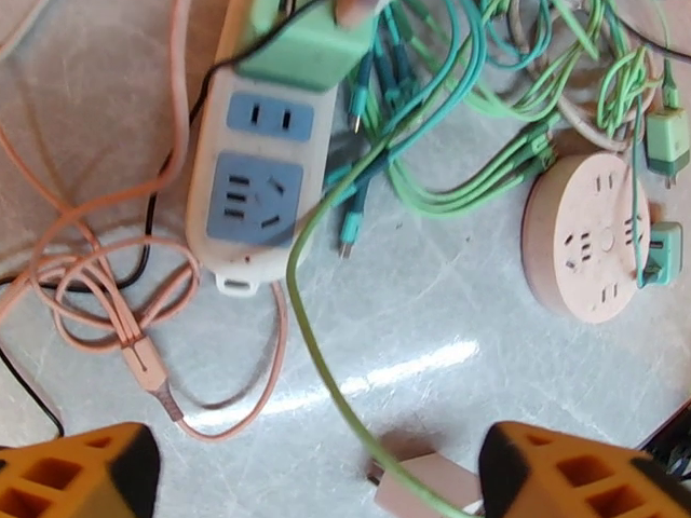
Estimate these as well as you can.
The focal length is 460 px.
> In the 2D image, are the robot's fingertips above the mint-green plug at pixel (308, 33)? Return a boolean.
False.
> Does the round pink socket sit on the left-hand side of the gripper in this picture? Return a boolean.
false
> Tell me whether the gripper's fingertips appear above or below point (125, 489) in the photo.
The gripper's fingertips appear above point (125, 489) in the photo.
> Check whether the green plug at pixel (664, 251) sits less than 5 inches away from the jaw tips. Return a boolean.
false
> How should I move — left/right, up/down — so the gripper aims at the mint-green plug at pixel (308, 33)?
Go 0.1 inches left and 2.9 inches up.
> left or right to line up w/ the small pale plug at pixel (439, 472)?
I'm going with right.
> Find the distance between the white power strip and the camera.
6.3 inches, roughly.
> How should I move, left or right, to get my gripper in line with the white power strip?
Left, that's it.
